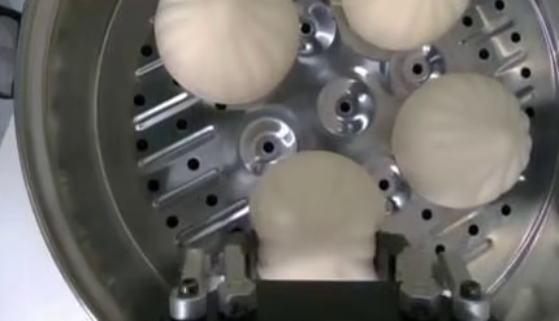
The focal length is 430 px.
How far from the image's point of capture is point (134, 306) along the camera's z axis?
18.7 centimetres

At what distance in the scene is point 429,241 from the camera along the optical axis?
0.251m

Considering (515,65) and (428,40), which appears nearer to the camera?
(428,40)

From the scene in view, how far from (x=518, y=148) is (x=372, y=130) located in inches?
3.03

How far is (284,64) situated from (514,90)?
0.149m

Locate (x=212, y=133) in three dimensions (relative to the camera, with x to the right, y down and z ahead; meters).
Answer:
(-0.037, -0.015, 0.240)

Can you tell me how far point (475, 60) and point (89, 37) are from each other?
0.220 metres

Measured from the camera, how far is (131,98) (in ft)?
0.773

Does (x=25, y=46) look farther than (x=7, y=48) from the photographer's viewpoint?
No

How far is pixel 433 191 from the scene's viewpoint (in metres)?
0.231

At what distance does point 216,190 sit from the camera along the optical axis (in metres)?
0.240

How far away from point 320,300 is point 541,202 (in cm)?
18.3

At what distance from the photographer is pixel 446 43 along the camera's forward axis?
0.827ft

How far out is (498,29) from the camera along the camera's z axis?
25.6 cm

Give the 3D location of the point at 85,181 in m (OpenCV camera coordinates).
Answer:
(-0.094, 0.010, 0.211)

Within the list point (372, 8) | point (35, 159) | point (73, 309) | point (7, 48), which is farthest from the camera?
point (7, 48)

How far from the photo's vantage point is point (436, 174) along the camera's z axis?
0.730 feet
